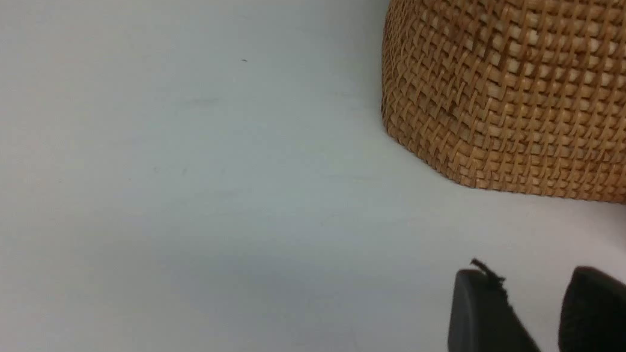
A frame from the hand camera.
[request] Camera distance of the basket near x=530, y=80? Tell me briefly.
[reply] The z-distance from the camera to the basket near x=530, y=80 is 0.254 meters.
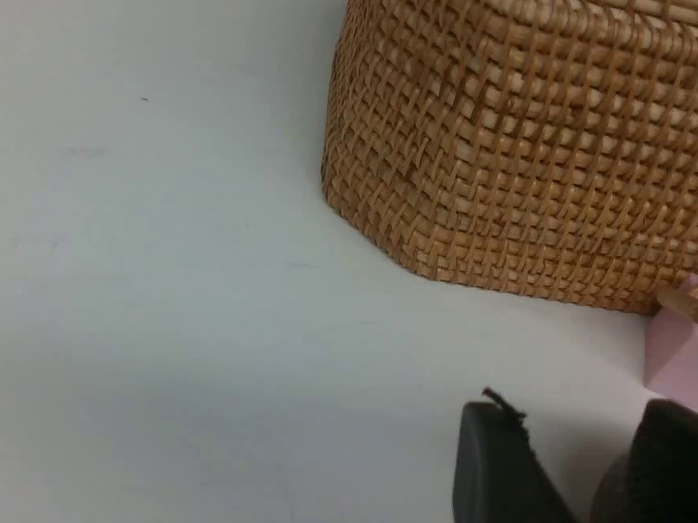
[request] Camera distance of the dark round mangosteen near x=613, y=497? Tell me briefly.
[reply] The z-distance from the camera to the dark round mangosteen near x=613, y=497 is 0.243 meters.
